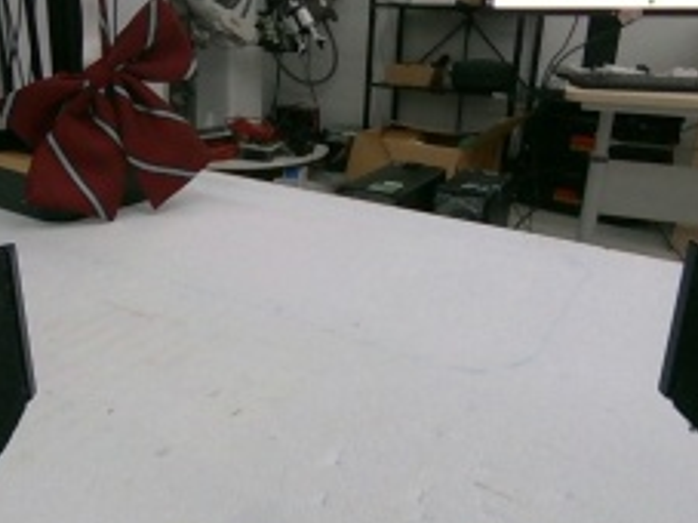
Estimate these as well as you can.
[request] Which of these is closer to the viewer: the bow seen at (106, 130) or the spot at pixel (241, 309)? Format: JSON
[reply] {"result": "spot at pixel (241, 309)"}
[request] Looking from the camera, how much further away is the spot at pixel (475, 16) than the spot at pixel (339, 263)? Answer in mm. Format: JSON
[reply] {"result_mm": 2800}
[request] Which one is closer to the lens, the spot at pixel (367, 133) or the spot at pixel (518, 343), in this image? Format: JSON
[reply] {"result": "spot at pixel (518, 343)"}
